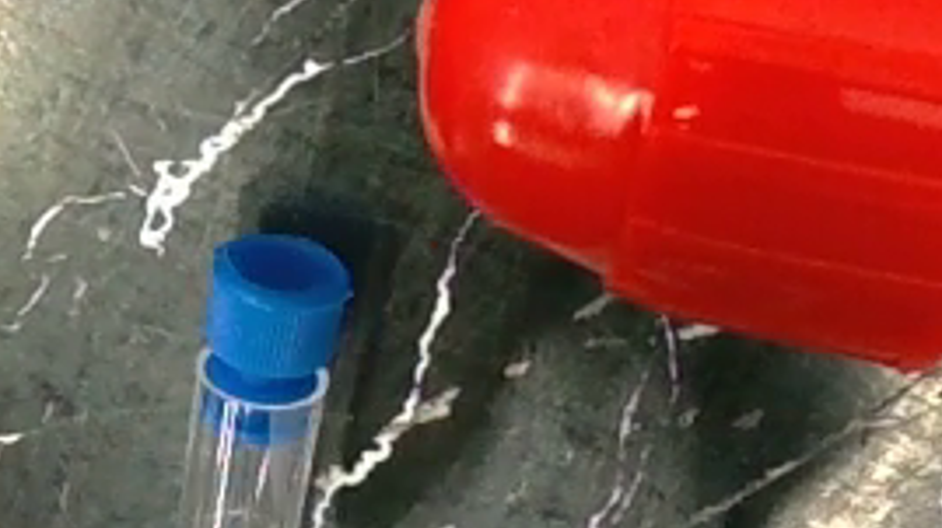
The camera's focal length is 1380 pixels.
Input: For the red cap at (768, 78) to come early in a sideways sweep across the picture, which side should the sweep start on, left or right?
Output: Right
Input: Turned upside down by a half turn, would the image show the blue cap at (274, 312) in its left half?
Output: No
Input: To help a person at the camera spot the blue cap at (274, 312), should I tell them it's left or right of the red cap at (768, 78)?
Output: Left
Input: If I tell someone to run a cable straight from the camera to one object, which needs more cable, the red cap at (768, 78) or the blue cap at (274, 312)?
Output: The blue cap
Input: Suppose a laser rangefinder on the camera measures both. Which reflection returns sooner, the red cap at (768, 78) or the blue cap at (274, 312)?
Output: The red cap
